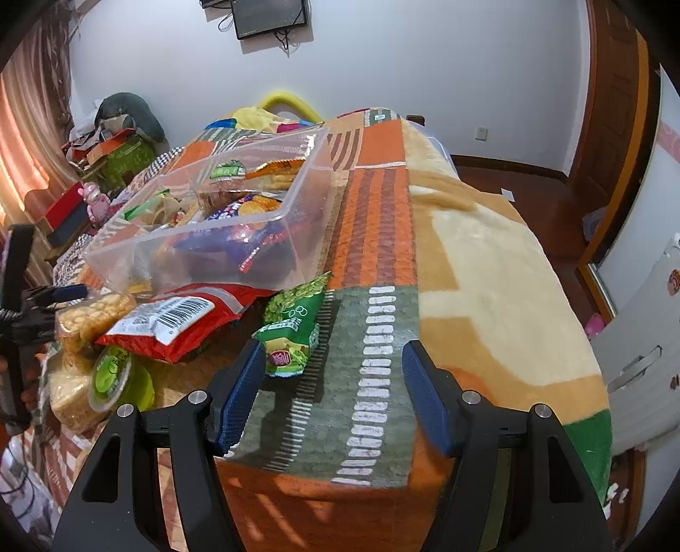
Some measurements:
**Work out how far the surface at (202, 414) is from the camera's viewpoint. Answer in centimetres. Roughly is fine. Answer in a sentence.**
The distance from the camera to the surface at (202, 414) is 7 centimetres.

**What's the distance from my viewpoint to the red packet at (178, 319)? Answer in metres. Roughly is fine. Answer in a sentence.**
The distance from the camera to the red packet at (178, 319) is 0.11 metres.

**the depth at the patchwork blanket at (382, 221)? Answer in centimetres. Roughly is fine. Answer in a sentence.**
The patchwork blanket at (382, 221) is at a depth of 21 centimetres.

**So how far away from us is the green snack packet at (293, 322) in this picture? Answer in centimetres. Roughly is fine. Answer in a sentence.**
The green snack packet at (293, 322) sits 13 centimetres from the camera.

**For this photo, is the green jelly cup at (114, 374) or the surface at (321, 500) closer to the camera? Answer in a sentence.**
Of the green jelly cup at (114, 374) and the surface at (321, 500), the lower depth value goes to the surface at (321, 500).

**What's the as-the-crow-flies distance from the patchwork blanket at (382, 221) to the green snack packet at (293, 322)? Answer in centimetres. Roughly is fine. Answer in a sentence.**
The segment joining the patchwork blanket at (382, 221) and the green snack packet at (293, 322) has a length of 12 centimetres.

